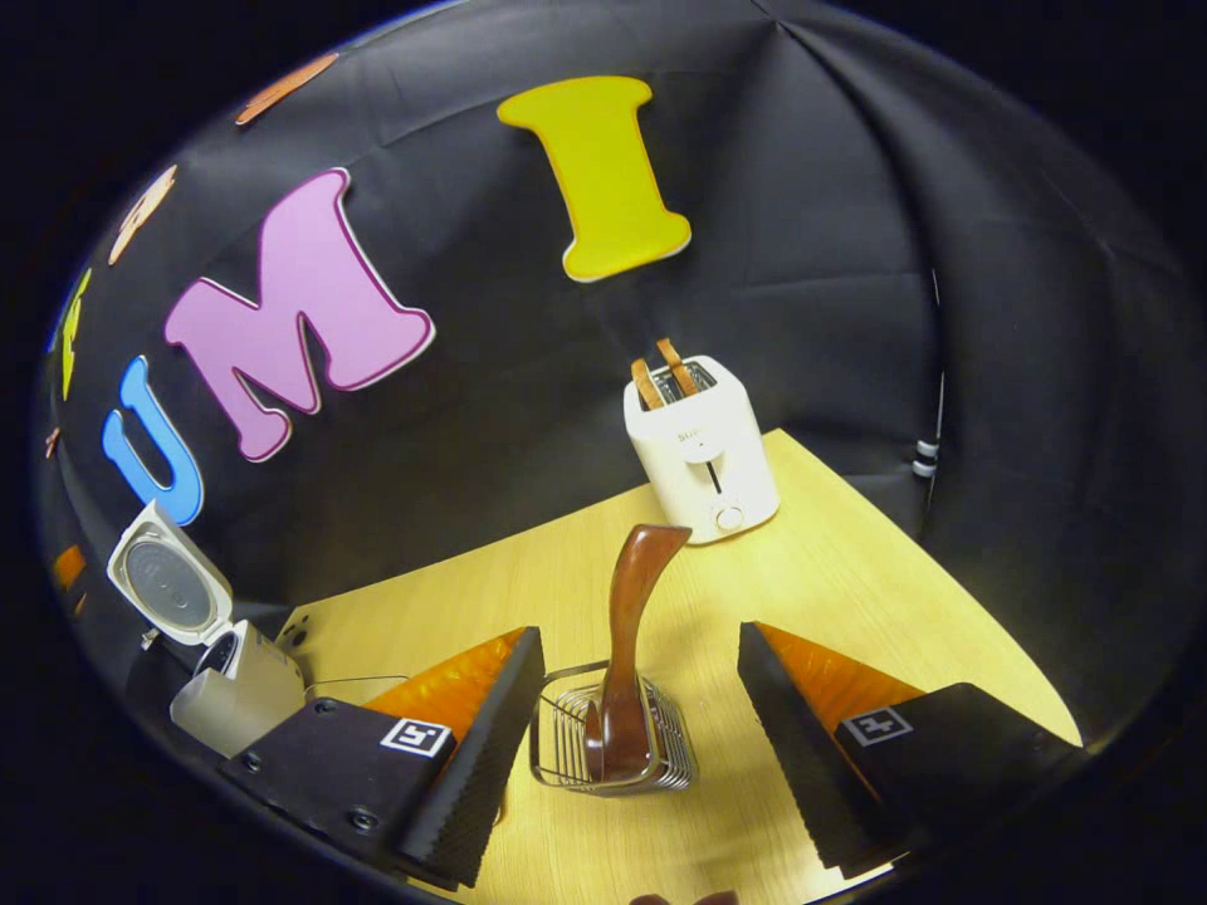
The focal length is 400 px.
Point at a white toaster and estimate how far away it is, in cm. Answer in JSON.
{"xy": [695, 435], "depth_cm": 35.9}
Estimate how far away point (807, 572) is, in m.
0.33
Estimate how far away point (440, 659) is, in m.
0.41
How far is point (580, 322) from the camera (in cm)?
44.9
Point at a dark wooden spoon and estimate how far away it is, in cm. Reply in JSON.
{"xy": [616, 720], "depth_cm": 16.6}
